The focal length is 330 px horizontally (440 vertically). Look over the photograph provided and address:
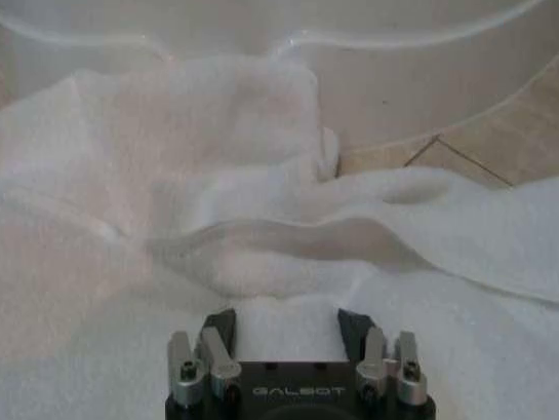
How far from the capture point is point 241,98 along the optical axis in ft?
1.036

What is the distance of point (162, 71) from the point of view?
0.959ft

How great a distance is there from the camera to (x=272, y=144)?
13.05 inches

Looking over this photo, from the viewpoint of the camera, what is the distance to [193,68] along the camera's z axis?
0.295m

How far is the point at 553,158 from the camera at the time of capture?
0.316 metres
